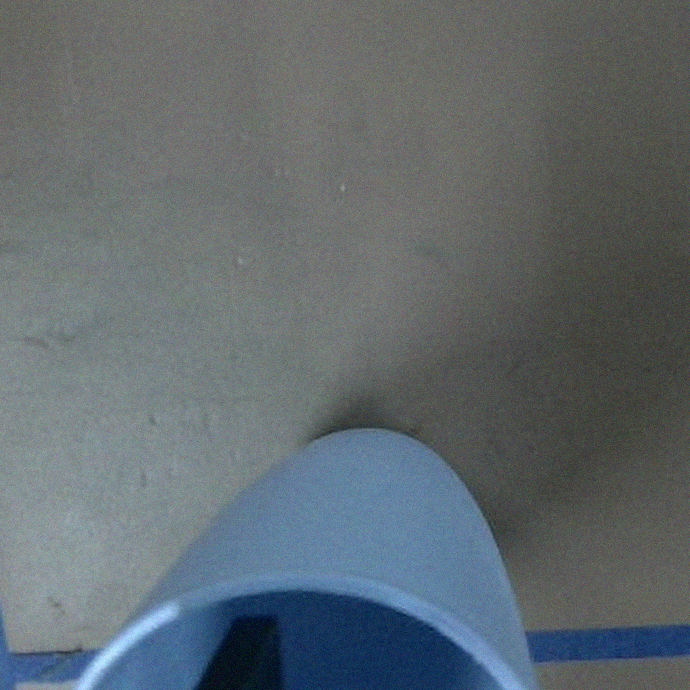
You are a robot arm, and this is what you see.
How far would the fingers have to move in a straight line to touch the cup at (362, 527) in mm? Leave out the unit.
37

